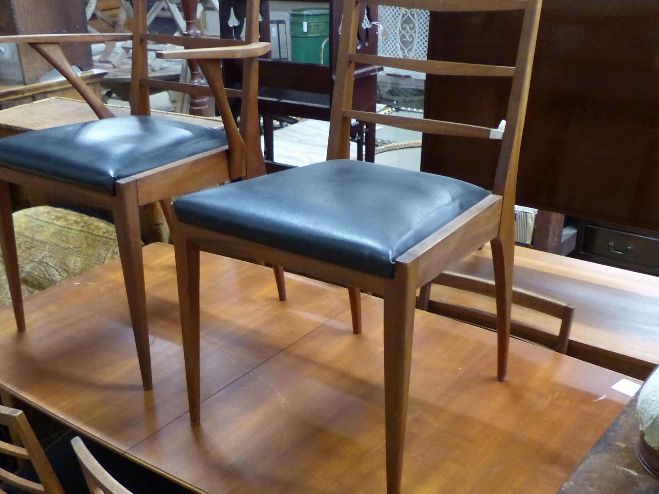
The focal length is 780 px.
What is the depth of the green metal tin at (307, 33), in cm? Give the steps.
Edge pixels: (309, 8), (309, 63)
Physical size ≈ 27.1 cm
Size in the image = 63 - 8 = 55 px
Distance from the camera = focal length * physical size / size in the image = 780 * 27.1 / 55 = 384.3 cm
